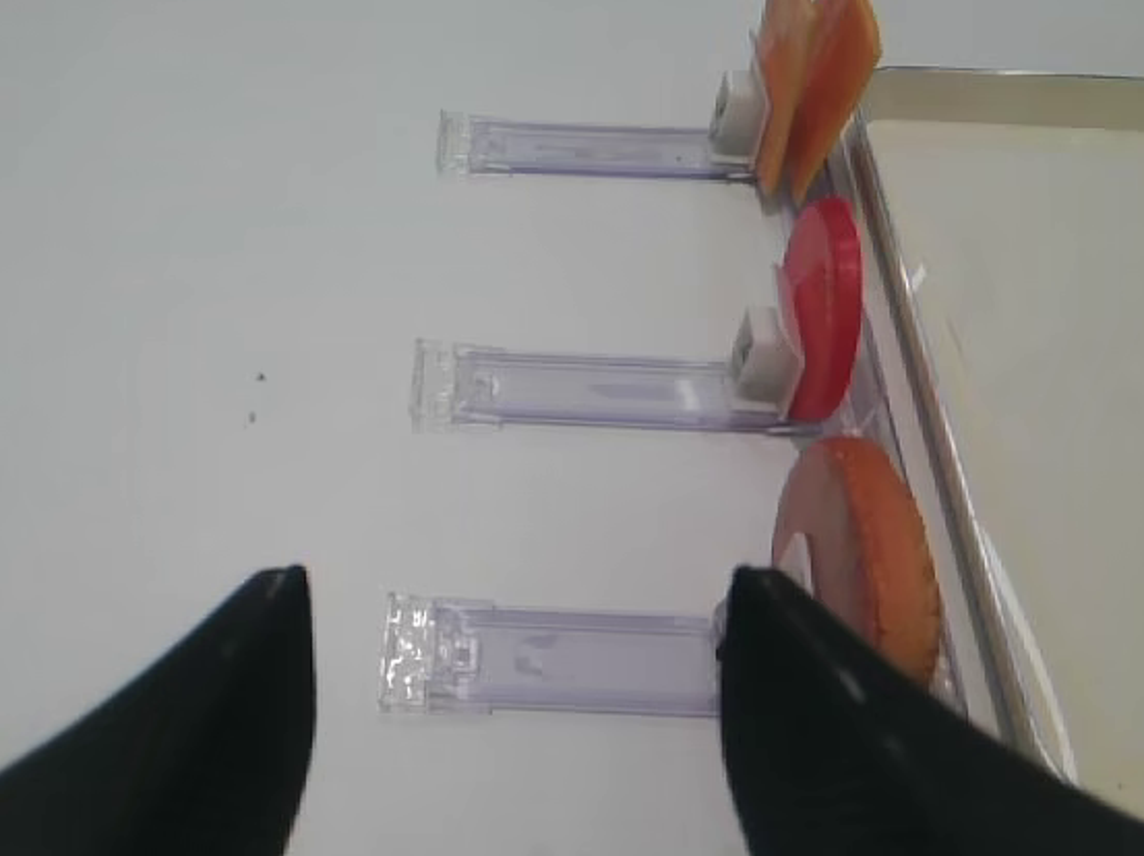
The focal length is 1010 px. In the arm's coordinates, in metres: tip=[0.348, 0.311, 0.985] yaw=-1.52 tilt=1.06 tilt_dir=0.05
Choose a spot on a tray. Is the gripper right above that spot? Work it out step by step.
Tray: at (1008, 191)
Where the gripper would land: below the image
Gap right in the image ≈ 0.238 m
Gap up in the image ≈ 0.315 m
Image right, in the arm's axes = (cos(yaw), sin(yaw)) = (cos(-1.52), sin(-1.52)) = (0.051, -0.999)
Image up, in the arm's axes = (-sin(yaw), cos(yaw)) = (0.999, 0.051)
Move = gap right · image right + gap up · image up = 0.238 · (0.051, -0.999) + 0.315 · (0.999, 0.051) = (0.327, -0.222) m
New position = tip + move = (0.348, 0.311) + (0.327, -0.222) = (0.675, 0.089) m
Distance to move = √(0.327² + (-0.222)²) = 0.395 m
Lined up (within 0.02 m)? 0.395 ≥ 0.02, so no
